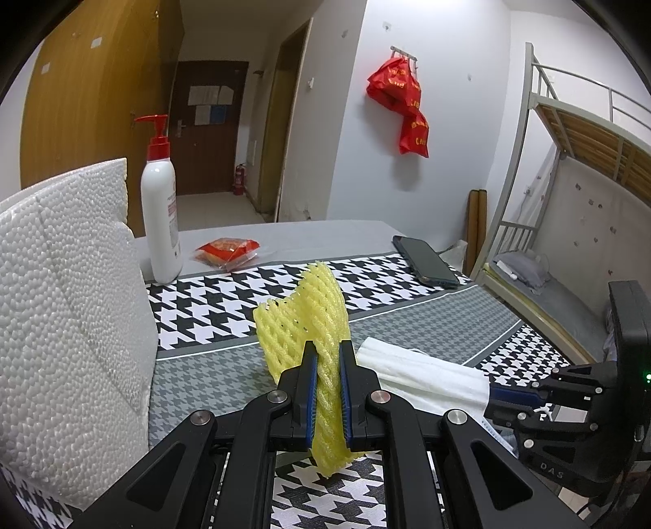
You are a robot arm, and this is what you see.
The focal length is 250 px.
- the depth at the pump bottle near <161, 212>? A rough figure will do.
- Approx. 22cm
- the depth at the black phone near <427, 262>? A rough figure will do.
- Approx. 40cm
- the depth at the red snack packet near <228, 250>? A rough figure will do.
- Approx. 31cm
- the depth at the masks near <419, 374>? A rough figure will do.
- Approx. 17cm
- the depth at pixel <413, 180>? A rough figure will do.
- Approx. 150cm
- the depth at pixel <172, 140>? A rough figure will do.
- Approx. 258cm
